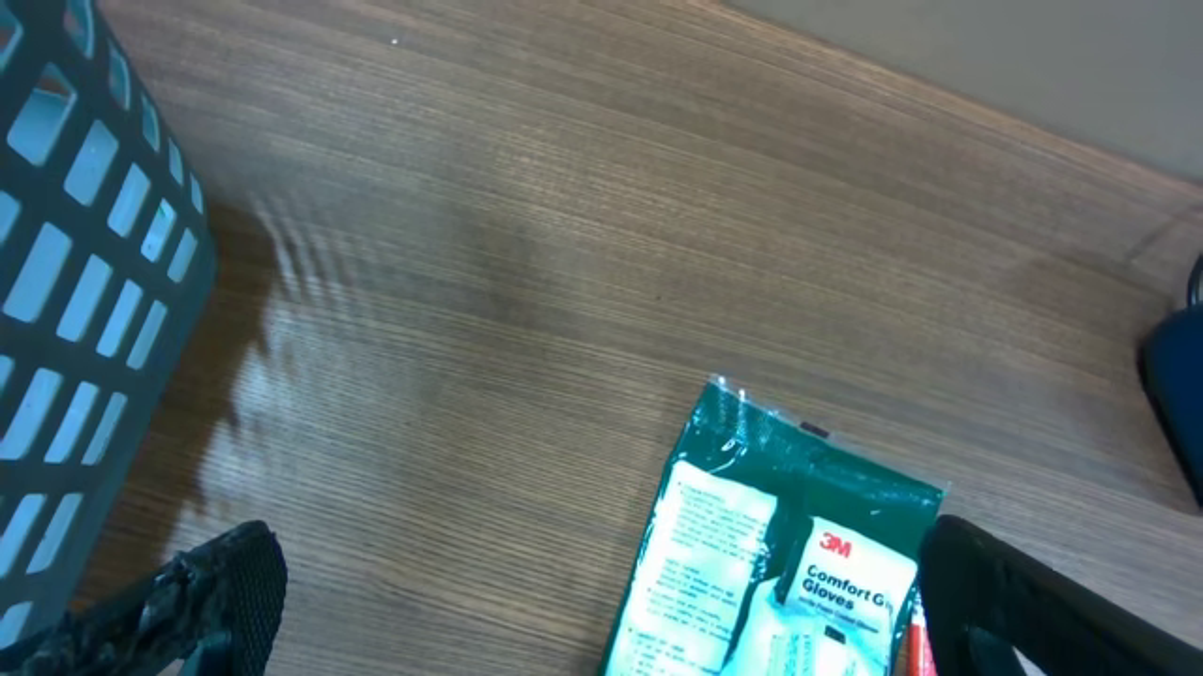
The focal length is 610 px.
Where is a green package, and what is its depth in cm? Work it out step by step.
Location: (771, 588)
Opposite edges: (649, 522), (910, 606)
Size in the image = √((910 - 649)² + (606 - 522)²) = 274 px
Real size ≈ 13.3 cm
Distance = focal length · real size / size in the image = 610 · 13.3 / 274 = 29.6 cm
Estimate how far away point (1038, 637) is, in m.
0.069
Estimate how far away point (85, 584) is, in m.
0.248
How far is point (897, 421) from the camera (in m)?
0.332
